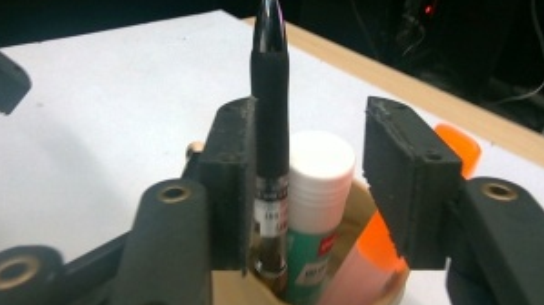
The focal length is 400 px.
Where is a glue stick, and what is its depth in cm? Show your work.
Pixel: (321, 151)
Edges: (287, 219), (338, 221)
Span in pixels = √((338 − 287)² + (221 − 219)²) = 51 px
True span ≈ 1.7 cm
Distance = focal length × true span / span in pixels = 400 × 1.7 / 51 = 13.3 cm
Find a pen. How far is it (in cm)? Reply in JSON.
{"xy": [266, 202], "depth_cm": 12.1}
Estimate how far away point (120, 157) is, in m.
0.28
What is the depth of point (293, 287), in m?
0.15
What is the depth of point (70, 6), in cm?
99.2
